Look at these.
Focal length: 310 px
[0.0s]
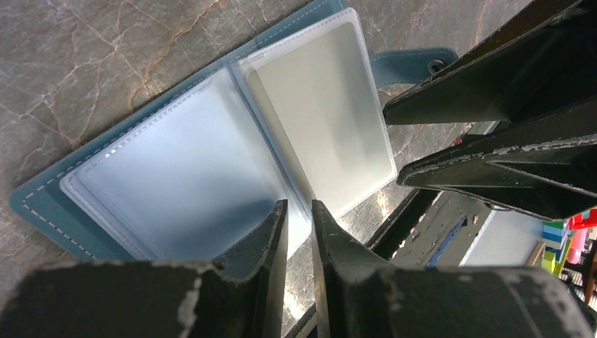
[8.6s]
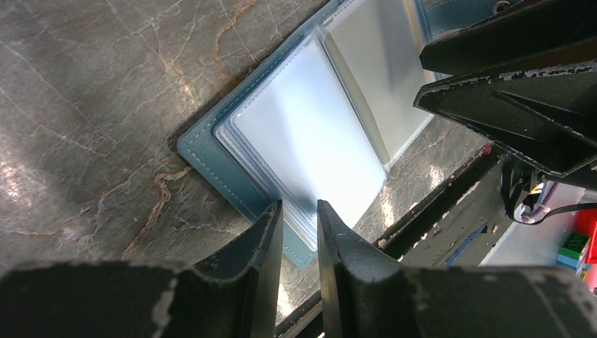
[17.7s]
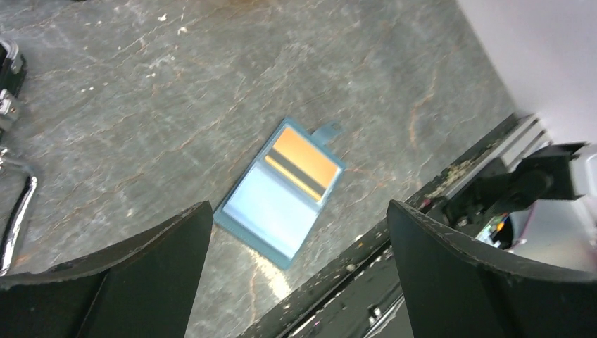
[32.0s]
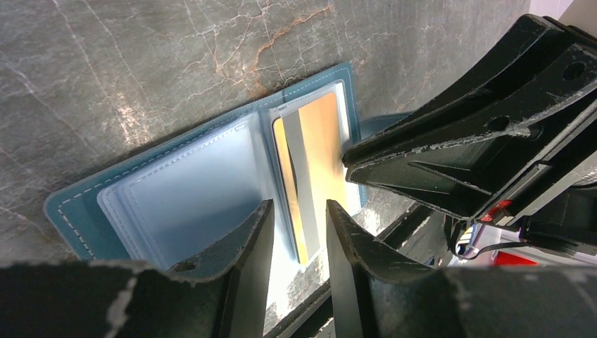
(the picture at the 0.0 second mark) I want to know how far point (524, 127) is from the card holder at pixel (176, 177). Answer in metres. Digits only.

0.132

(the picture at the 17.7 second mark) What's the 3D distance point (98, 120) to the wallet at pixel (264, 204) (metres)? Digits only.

0.185

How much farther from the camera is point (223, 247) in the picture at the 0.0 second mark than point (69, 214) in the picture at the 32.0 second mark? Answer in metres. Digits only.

0.036

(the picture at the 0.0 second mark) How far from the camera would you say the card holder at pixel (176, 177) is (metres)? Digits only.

0.113

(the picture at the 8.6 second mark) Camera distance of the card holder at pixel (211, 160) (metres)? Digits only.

0.122

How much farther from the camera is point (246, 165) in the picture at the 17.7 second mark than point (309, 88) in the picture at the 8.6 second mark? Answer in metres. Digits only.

0.216

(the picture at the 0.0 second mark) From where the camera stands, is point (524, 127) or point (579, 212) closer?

point (524, 127)

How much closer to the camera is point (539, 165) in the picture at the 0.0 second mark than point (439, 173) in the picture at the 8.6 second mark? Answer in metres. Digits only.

0.121

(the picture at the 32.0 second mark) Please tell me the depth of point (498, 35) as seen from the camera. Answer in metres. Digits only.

0.418

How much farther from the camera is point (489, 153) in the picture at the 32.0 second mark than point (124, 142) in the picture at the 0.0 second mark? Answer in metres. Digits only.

0.065

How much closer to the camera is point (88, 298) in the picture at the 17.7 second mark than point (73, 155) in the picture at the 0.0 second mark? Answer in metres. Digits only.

0.035

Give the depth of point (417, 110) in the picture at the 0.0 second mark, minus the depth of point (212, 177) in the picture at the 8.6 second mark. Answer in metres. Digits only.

0.030

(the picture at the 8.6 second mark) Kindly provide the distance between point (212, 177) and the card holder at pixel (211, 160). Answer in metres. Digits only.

0.008

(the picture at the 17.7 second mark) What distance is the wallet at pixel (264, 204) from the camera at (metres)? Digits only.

0.340

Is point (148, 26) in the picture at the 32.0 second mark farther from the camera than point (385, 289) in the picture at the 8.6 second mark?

Yes.

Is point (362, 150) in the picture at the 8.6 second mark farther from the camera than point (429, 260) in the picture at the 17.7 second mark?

Yes.

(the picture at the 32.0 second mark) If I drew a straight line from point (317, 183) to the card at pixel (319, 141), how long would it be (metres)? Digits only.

0.025

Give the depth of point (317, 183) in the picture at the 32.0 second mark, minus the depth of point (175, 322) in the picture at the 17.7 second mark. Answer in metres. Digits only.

0.073

